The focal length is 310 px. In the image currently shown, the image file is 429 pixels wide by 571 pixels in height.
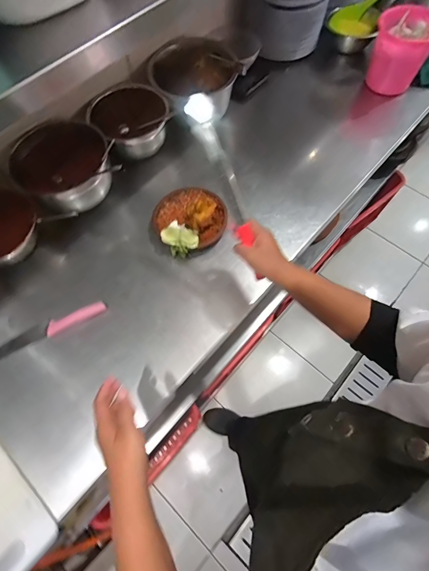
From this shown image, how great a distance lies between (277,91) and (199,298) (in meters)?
0.750

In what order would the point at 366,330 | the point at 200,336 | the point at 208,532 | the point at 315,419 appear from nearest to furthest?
the point at 315,419, the point at 366,330, the point at 200,336, the point at 208,532

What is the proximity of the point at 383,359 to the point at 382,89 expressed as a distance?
2.763 feet

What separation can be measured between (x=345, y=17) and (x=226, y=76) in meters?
0.469

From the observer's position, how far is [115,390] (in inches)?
16.84

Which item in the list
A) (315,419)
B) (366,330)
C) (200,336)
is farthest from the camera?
(200,336)

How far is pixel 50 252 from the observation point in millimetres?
767

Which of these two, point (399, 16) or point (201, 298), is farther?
point (399, 16)

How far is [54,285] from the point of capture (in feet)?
2.559

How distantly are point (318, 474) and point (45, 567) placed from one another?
0.803 meters

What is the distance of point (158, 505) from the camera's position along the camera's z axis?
3.758 ft

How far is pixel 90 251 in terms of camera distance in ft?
2.754

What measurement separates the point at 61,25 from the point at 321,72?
2.788 feet

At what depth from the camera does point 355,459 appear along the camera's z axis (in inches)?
9.25

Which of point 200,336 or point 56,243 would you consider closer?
point 200,336

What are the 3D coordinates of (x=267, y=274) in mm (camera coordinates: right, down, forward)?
(85, -18, 500)

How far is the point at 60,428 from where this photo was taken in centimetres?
60.2

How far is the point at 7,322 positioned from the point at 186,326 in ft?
1.524

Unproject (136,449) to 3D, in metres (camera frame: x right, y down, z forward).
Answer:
(-0.088, 0.185, 0.352)

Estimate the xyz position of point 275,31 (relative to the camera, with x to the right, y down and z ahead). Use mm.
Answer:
(175, -729, 893)

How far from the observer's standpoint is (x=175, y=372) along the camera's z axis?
58.4 centimetres

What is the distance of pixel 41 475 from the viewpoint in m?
0.533

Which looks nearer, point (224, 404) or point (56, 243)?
point (56, 243)
